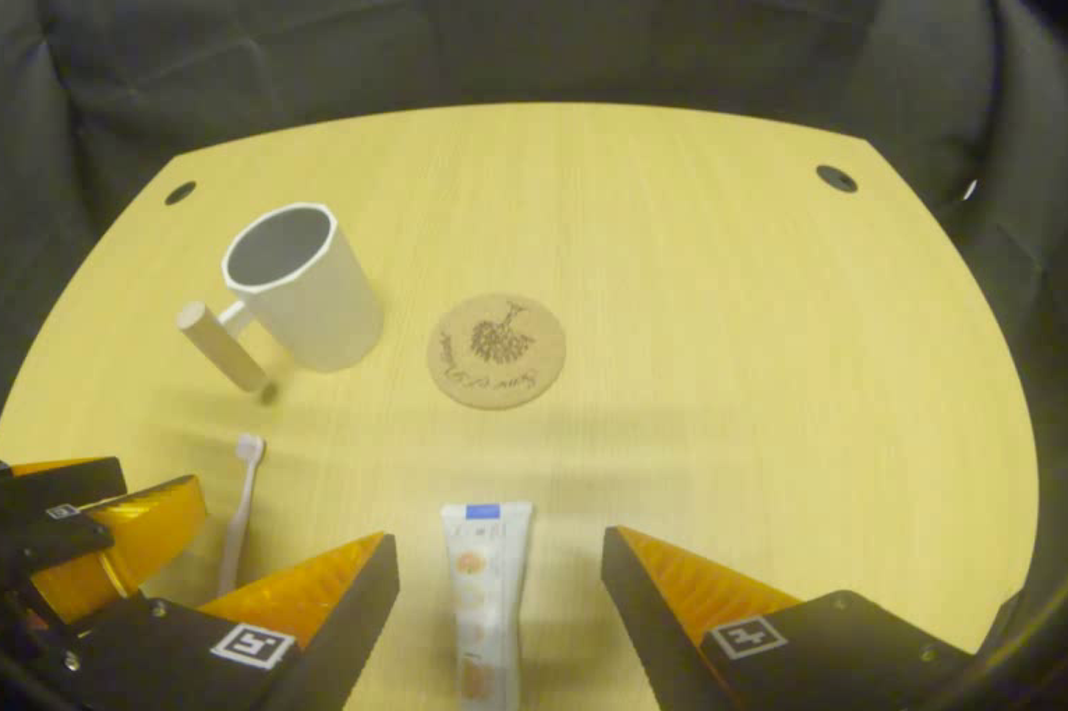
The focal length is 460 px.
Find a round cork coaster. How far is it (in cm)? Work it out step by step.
Location: (498, 335)
Edge pixels: (428, 351), (563, 351)
Size in the image = 563 - 428 = 135 px
Real size ~ 9.3 cm
Depth = focal length * real size / size in the image = 460 * 9.3 / 135 = 31.7 cm
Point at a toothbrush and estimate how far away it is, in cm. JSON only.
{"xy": [250, 446], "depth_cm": 29.5}
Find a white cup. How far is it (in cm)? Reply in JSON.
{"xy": [306, 286], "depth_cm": 23.5}
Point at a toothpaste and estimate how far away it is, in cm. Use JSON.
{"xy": [485, 527], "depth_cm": 23.5}
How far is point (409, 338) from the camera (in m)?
0.333
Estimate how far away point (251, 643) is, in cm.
6.7
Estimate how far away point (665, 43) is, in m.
0.405
